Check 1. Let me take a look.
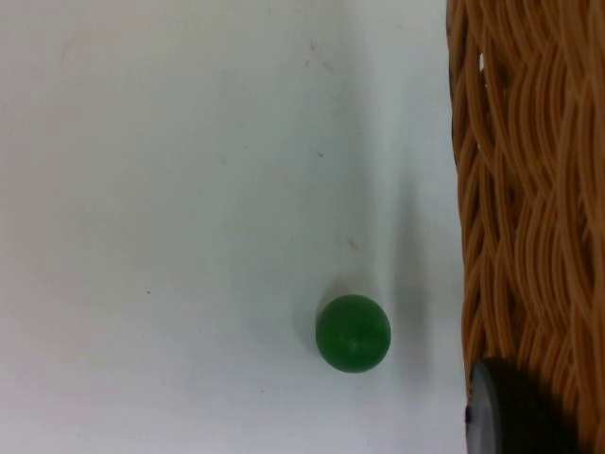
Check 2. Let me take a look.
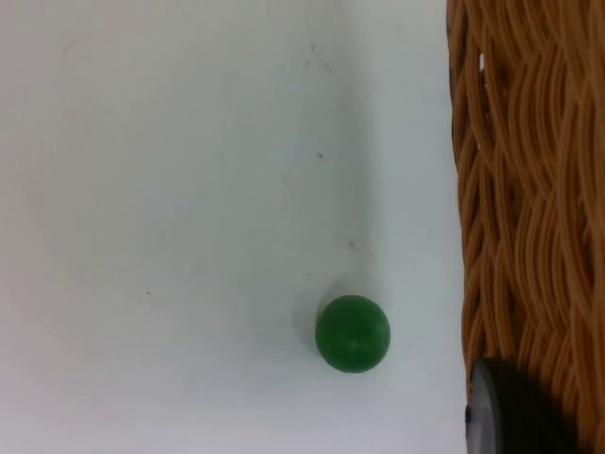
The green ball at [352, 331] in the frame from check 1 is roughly 4.3 cm across.
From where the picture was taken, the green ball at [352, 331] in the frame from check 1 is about 32.2 cm away.
